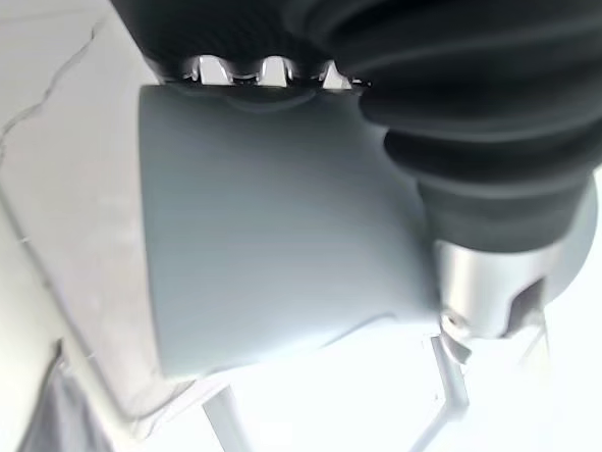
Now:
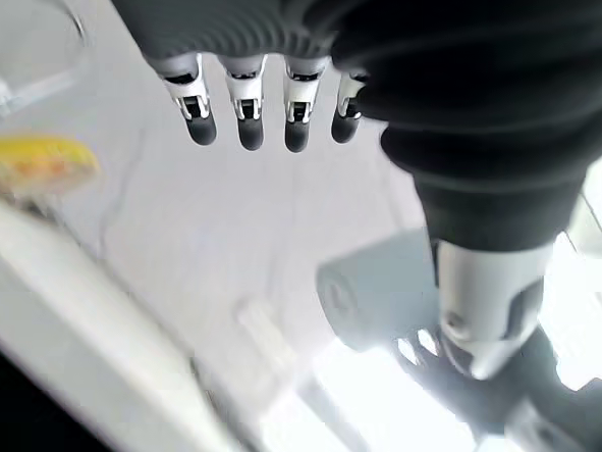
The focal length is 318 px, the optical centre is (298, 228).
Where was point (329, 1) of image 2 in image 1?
on the gripper
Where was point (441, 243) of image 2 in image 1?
on the gripper
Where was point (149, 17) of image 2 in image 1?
on the gripper
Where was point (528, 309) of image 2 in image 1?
on the gripper
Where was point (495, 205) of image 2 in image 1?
on the gripper
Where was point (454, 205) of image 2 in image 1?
on the gripper
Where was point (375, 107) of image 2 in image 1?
on the gripper
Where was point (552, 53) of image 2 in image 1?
on the gripper
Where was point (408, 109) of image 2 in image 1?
on the gripper
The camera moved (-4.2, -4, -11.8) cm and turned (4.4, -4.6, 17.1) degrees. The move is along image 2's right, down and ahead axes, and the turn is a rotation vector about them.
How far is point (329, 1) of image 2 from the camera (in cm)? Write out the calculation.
Match in image 1: it moves with the camera, so can't triangulate
Depth by eye ≈ 5.6 cm
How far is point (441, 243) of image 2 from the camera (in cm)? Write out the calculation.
Match in image 1: it moves with the camera, so can't triangulate
Depth by eye ≈ 9.7 cm
